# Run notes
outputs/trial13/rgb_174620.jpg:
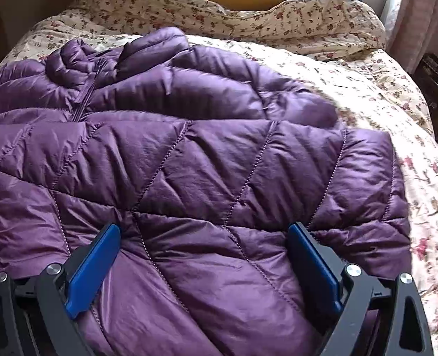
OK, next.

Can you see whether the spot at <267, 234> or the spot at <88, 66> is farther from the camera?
the spot at <88, 66>
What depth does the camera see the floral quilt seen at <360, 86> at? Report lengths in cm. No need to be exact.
39 centimetres
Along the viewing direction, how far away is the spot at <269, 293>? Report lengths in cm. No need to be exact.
9 centimetres
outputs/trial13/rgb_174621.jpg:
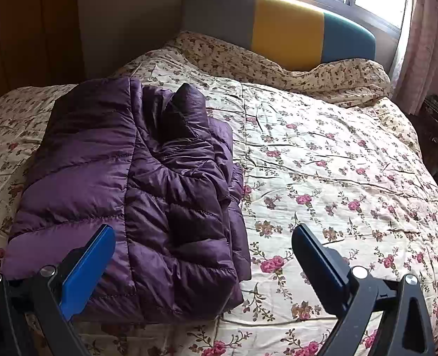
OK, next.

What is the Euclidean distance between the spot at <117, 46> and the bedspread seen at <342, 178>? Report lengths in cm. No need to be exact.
159 centimetres
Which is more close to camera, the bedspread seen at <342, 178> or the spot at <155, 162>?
the spot at <155, 162>
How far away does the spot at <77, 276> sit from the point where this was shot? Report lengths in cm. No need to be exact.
6 centimetres
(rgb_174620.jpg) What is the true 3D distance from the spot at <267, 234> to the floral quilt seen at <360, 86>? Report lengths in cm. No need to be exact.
47 centimetres
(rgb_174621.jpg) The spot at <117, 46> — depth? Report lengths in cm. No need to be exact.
121 centimetres
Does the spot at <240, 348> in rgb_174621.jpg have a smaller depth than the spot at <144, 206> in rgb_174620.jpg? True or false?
false
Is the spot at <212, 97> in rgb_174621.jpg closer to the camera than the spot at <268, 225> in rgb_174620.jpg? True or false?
false
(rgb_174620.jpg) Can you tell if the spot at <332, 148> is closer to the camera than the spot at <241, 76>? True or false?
true
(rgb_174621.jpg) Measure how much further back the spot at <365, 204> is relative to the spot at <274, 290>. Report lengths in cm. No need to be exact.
11 centimetres
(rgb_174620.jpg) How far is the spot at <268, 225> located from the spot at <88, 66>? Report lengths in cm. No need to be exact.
23 centimetres
